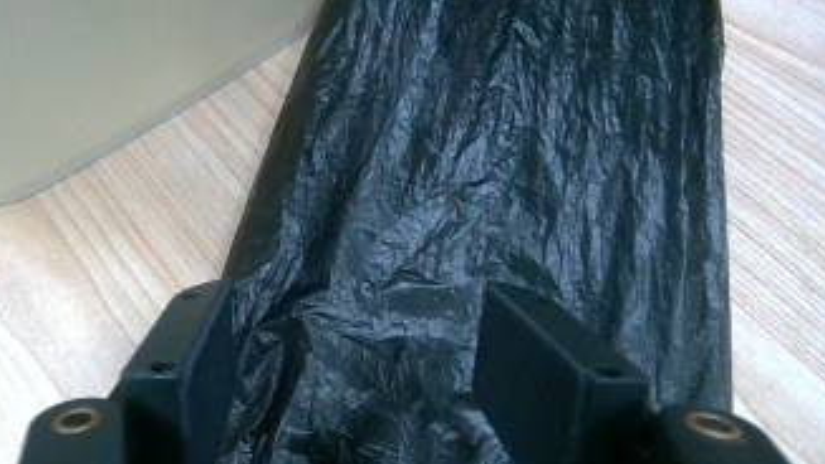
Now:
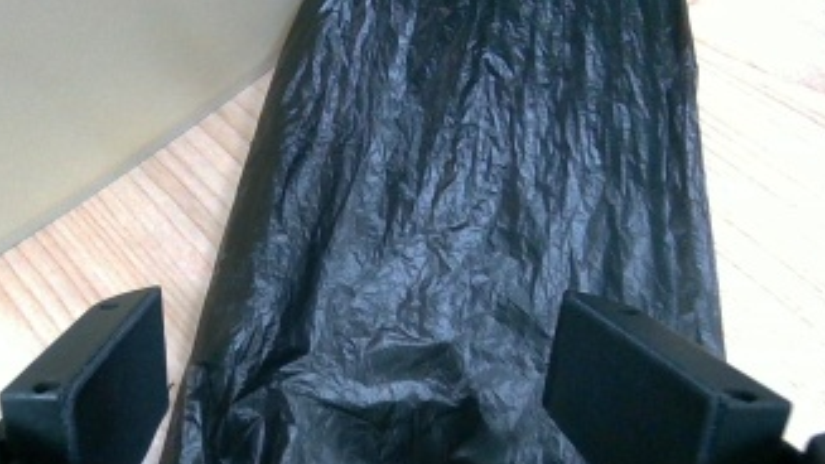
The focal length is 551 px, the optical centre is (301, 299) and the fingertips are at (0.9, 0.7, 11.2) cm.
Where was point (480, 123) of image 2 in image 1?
[506, 87]
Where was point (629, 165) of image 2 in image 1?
[649, 133]
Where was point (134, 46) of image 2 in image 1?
out of view
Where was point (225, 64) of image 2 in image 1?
[266, 21]
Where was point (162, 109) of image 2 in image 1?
[205, 61]
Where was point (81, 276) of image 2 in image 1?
[122, 210]
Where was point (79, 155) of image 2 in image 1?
[126, 98]
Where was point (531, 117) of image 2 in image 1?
[555, 84]
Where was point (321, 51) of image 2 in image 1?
[357, 11]
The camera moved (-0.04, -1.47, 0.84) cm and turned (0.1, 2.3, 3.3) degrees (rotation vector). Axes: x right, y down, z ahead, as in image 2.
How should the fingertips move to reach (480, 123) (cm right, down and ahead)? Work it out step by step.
In image 1: (506, 87)
Lens distortion: small
With the camera's turn undone = (506, 87) rotated by (-0.1, -2.3, -3.3) degrees = (469, 80)
Parallax in y = 80 - 123 = -43 px
Pixels from centre = 80 - 299 = -219 px
Depth = (focal length * move down - pixels from centre * move ahead) / parallax = (551 * (-1.47) - (-219) * 0.84) / (-43) = (-809.97 - (-183.96)) / (-43) = -626.01 / (-43) = 14.6 cm
Right of the camera = (x - centre x) * depth / focal length = (480 - 301) * 14.6 / 551 = 4.7 cm
Down from the camera = (y - centre y) * depth / focal length = (123 - 299) * 14.6 / 551 = -4.7 cm
Offset = (right, down, depth) - fingertips = (4.7, -4.7, 14.6) - (0.9, 0.7, 11.2) = (3.8, -5.4, 3.4) cm
Between the fingers? no
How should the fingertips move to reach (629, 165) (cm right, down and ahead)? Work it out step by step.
In image 1: (649, 133)
Lens distortion: small
With the camera's turn undone = (649, 133) rotated by (-0.1, -2.3, -3.3) degrees = (609, 119)
Parallax in y = 119 - 165 = -46 px
Pixels from centre = 119 - 299 = -180 px
Depth = (focal length * move down - pixels from centre * move ahead) / parallax = (551 * (-1.47) - (-180) * 0.84) / (-46) = (-809.97 - (-151.2)) / (-46) = -658.77 / (-46) = 14.3 cm
Right of the camera = (x - centre x) * depth / focal length = (629 - 301) * 14.3 / 551 = 8.5 cm
Down from the camera = (y - centre y) * depth / focal length = (165 - 299) * 14.3 / 551 = -3.5 cm
Offset = (right, down, depth) - fingertips = (8.5, -3.5, 14.3) - (0.9, 0.7, 11.2) = (7.6, -4.2, 3.1) cm
Between the fingers? no
